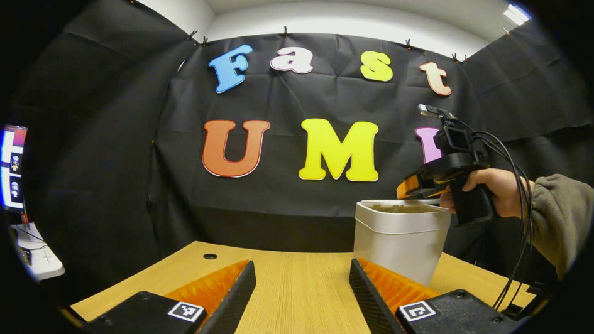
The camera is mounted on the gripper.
the white desktop bin @ (400, 245) or the spot at pixel (279, 154) farther away	The spot at pixel (279, 154).
the spot at pixel (319, 294) or the wooden table @ (290, 320) farther away	The spot at pixel (319, 294).
the spot at pixel (432, 101) or the spot at pixel (188, 236) farther away	The spot at pixel (432, 101).
camera-to-spot at pixel (195, 100) distance	0.81 metres.
